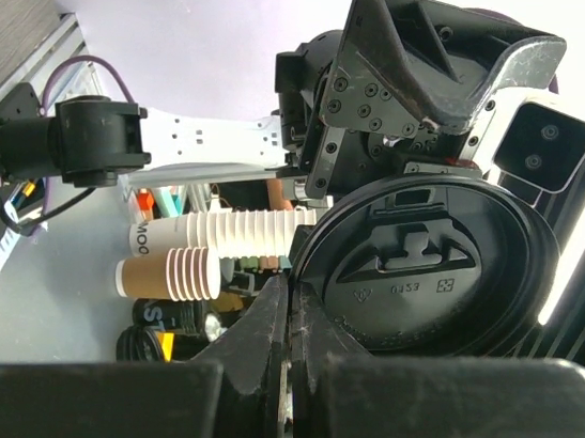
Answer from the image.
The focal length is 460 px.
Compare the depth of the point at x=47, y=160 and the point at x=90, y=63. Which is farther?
point at x=90, y=63

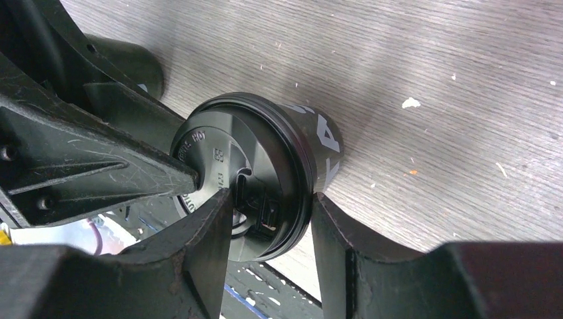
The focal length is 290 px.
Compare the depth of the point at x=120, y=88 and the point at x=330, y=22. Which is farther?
point at x=330, y=22

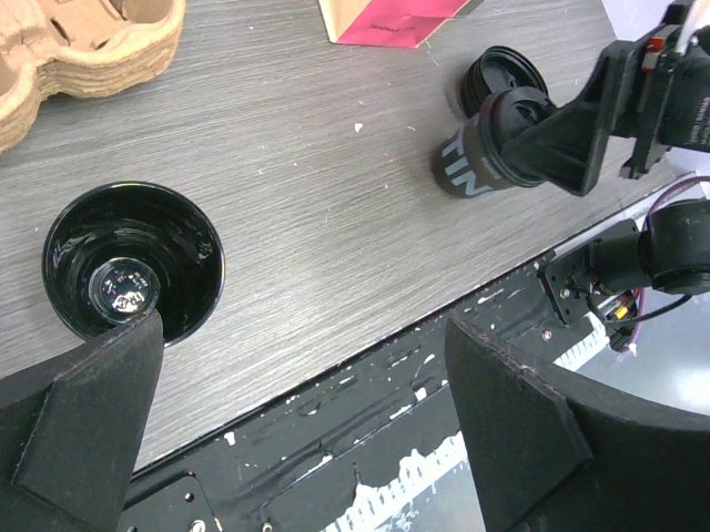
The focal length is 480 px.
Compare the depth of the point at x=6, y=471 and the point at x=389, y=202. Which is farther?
point at x=389, y=202

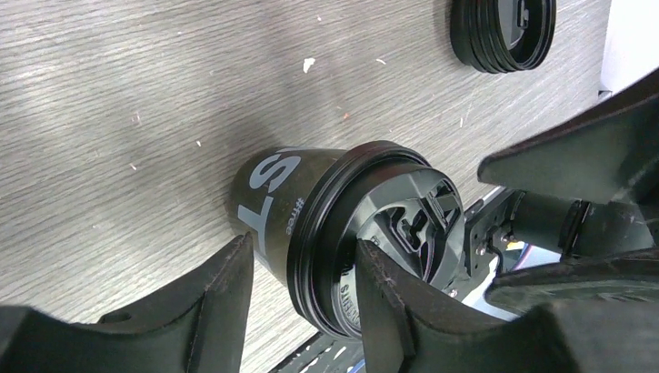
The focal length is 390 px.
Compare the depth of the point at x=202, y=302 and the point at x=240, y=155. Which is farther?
point at x=240, y=155

